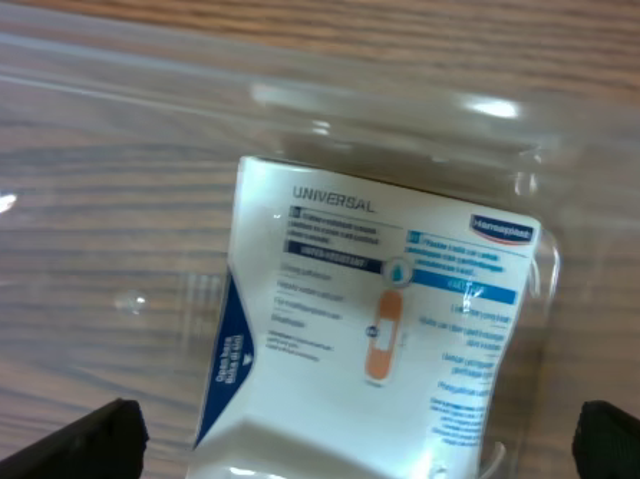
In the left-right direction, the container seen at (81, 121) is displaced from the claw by 0.098 m left.
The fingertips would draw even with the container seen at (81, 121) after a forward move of 0.099 m.
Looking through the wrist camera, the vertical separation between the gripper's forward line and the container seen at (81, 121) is 0.046 m up.
